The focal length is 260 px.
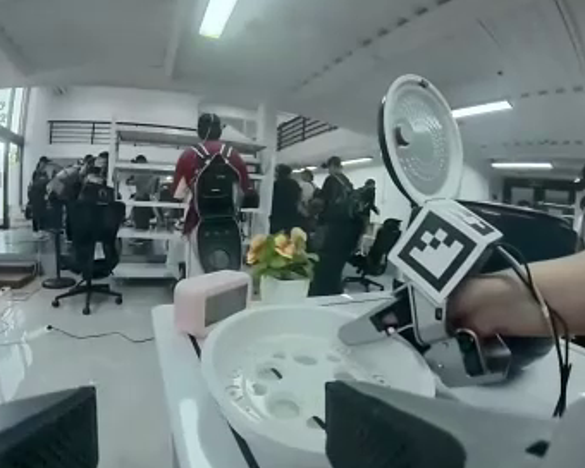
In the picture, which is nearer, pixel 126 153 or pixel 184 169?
pixel 184 169

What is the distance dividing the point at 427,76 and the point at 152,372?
4.243 m

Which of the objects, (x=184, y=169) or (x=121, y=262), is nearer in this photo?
(x=184, y=169)

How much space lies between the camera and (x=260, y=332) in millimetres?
309

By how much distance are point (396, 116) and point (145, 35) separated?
3.068 metres

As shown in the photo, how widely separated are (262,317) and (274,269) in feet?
0.447

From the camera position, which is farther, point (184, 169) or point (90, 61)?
point (90, 61)

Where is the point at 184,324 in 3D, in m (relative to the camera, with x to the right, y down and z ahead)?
(-0.142, 0.124, 0.317)

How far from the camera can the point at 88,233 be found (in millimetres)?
1719

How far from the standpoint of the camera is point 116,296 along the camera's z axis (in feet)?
6.886

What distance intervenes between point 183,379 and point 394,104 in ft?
1.831

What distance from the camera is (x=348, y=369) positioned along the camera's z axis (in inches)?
11.17

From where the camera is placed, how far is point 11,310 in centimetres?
132.4

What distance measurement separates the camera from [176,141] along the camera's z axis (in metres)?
2.979

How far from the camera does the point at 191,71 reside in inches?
120.94

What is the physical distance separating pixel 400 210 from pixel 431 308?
19.310 feet

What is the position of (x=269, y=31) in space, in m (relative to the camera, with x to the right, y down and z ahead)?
(-0.120, -2.148, 2.455)

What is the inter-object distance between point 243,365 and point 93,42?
3574 mm

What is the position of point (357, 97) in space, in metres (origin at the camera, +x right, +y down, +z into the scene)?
(1.050, -2.071, 3.910)

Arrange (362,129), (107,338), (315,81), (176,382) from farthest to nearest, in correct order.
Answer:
1. (362,129)
2. (315,81)
3. (107,338)
4. (176,382)

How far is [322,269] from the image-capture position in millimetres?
1950

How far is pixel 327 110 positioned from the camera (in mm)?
4335

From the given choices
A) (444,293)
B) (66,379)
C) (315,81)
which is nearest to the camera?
(444,293)
